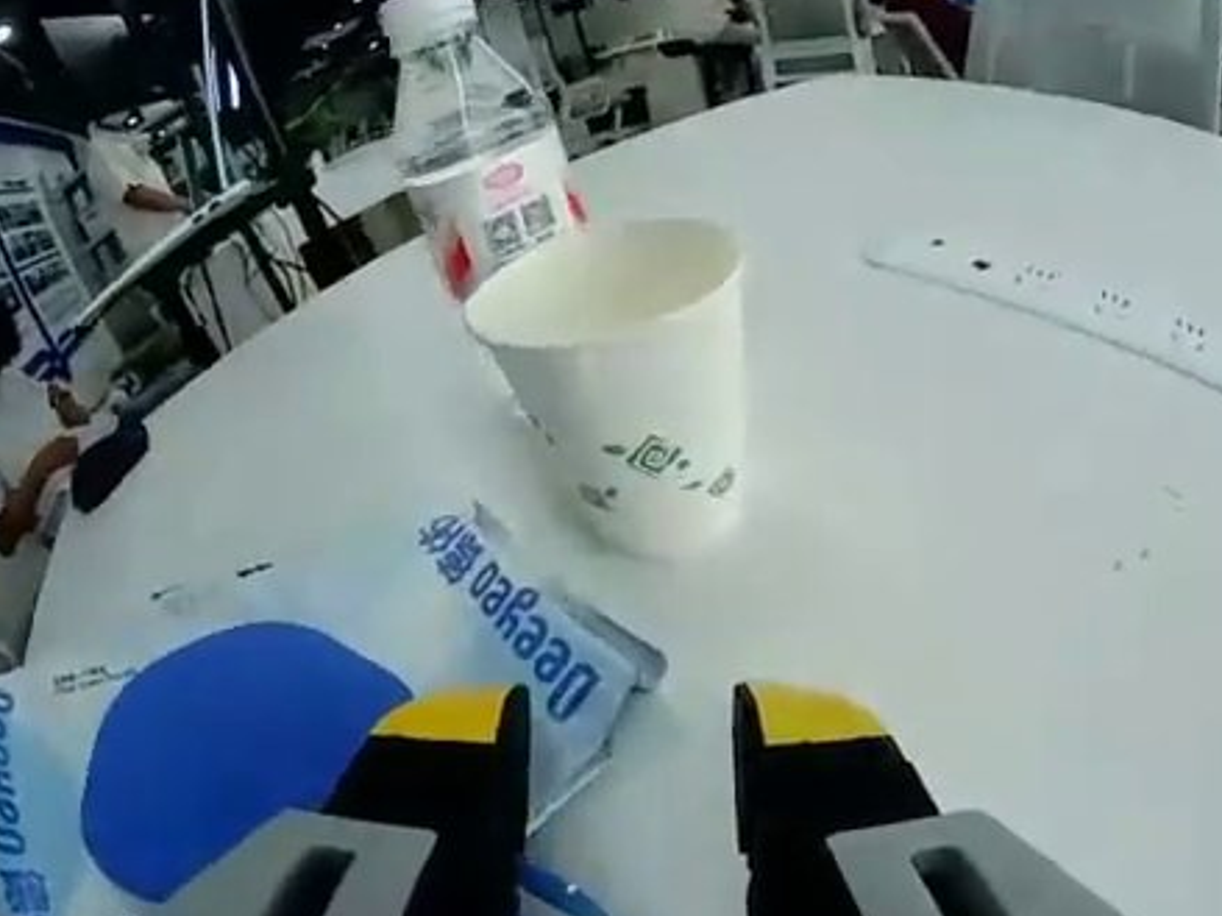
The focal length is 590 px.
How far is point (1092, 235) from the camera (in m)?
0.25
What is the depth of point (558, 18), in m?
4.29
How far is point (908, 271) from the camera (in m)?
0.27
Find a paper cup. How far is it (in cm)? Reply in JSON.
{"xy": [644, 380], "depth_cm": 13.5}
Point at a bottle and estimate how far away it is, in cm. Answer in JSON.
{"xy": [477, 143], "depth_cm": 17.6}
